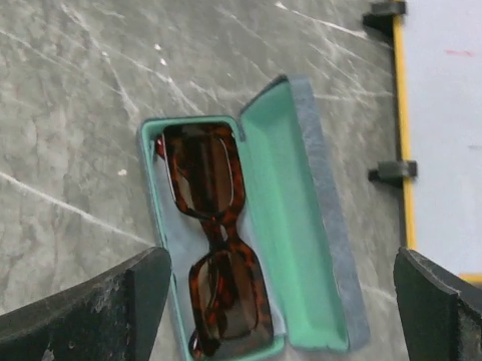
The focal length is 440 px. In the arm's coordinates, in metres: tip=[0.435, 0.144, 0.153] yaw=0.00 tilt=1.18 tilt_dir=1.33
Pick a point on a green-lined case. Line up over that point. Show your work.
Green-lined case: pixel (292, 225)
Where the gripper would land: (179, 284)
Offset right in the image ≈ 0.066 m
Offset up in the image ≈ 0.039 m
Image right, in the arm's axes = (cos(yaw), sin(yaw)) = (cos(0.00), sin(0.00)) = (1.000, 0.000)
Image up, in the arm's axes = (-sin(yaw), cos(yaw)) = (0.000, 1.000)
Move = offset right * image right + offset up * image up = 0.066 * (1.000, 0.000) + 0.039 * (0.000, 1.000) = (0.066, 0.039) m
Goal = tip + move = (0.435, 0.144) + (0.066, 0.039) = (0.501, 0.183) m
Distance to move = sqrt(0.066^2 + 0.039^2) = 0.077 m
Already lined up (within 0.02 m)? 0.077 >= 0.02, so no
